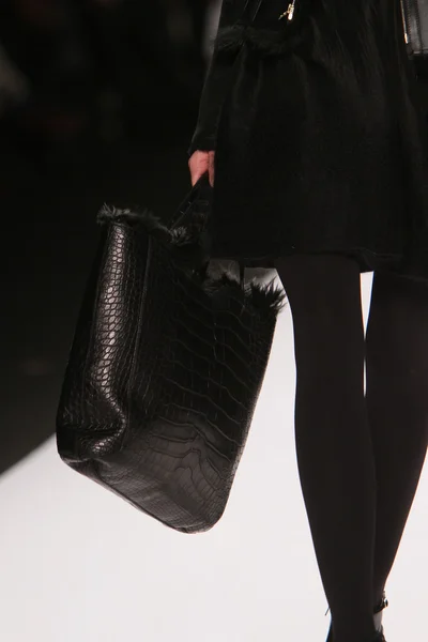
Tell me how wide the black handbag near column 166, row 366 is. The black handbag near column 166, row 366: about 1.0 ft.
how long is the black handbag near column 166, row 366 actually, not in the image Around 1.8 ft long.
What distance is the black handbag near column 166, row 366 from the camera at? Estimated at 6.9 ft.
